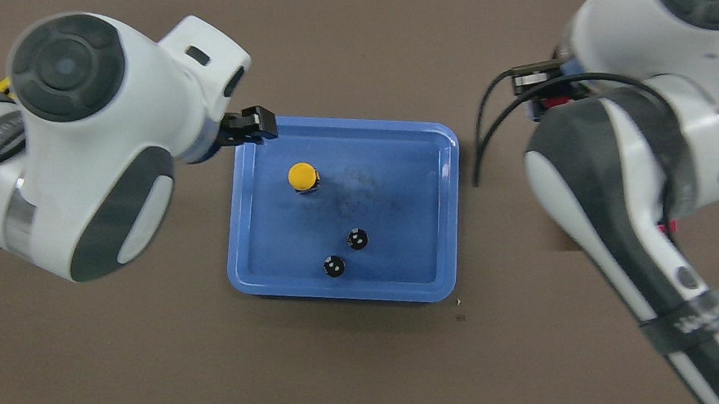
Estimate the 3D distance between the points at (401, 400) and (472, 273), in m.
0.213
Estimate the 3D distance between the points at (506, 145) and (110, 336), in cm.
65.7
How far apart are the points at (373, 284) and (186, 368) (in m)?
0.302
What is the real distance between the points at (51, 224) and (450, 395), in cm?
63.4
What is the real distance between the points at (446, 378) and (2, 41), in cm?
86.0
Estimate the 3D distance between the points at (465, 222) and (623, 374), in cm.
31.6
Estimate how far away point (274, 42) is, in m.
0.886
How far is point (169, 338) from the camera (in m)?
0.834
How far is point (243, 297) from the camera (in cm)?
83.5
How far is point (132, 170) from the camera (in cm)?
36.0
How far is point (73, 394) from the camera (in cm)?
81.5
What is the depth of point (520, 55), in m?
0.881
